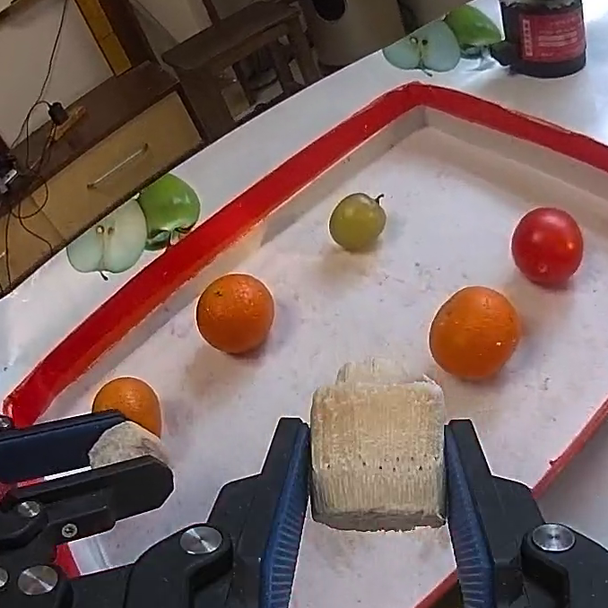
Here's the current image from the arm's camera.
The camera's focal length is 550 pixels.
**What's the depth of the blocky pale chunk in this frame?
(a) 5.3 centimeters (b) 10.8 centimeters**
b

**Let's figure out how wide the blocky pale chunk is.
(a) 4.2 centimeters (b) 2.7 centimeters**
b

